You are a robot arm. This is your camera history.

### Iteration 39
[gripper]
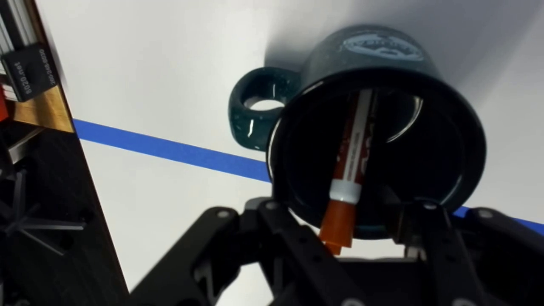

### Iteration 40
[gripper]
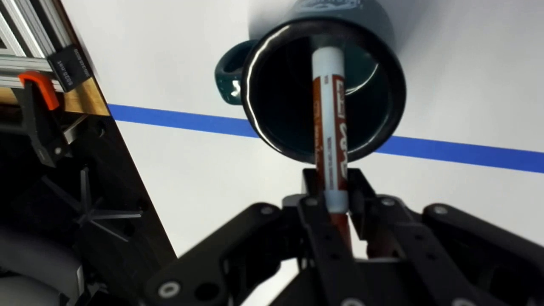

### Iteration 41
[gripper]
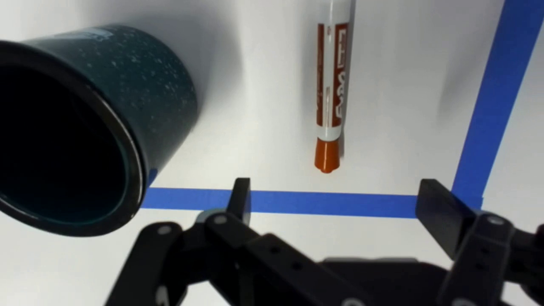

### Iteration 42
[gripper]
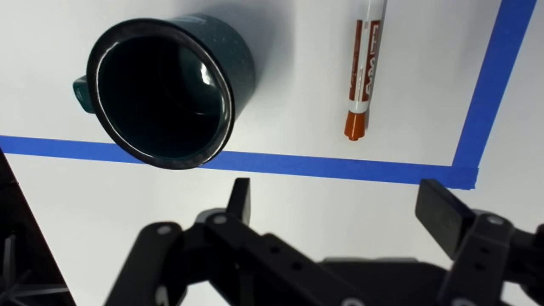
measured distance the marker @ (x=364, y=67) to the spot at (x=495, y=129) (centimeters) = 12.9
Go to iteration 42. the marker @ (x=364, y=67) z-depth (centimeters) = 25.6
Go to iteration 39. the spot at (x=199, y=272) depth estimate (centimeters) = 9.0
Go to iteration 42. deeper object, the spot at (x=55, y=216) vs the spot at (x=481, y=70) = spot at (x=55, y=216)
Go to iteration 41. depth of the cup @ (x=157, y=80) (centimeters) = 17.5
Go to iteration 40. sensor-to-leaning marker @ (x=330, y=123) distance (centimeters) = 16.6
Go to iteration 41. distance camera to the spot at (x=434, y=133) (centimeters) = 21.4
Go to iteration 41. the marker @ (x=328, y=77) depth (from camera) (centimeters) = 19.6
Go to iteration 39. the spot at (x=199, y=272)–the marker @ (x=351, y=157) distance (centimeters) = 10.9
